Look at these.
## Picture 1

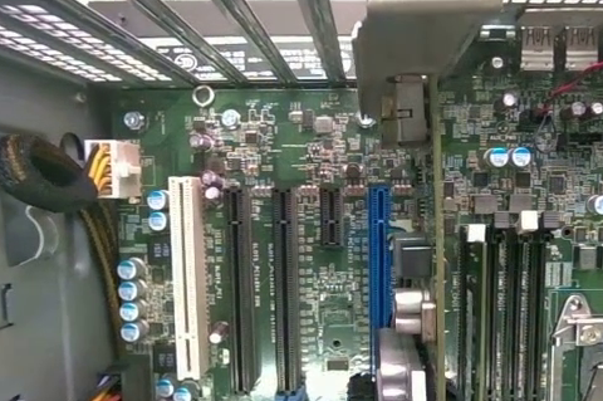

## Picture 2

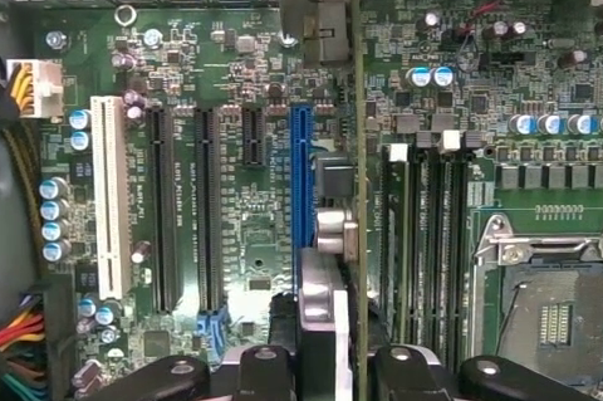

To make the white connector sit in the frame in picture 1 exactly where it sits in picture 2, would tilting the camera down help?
yes
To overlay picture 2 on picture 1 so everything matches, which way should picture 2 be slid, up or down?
down
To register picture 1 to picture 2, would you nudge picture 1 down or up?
up
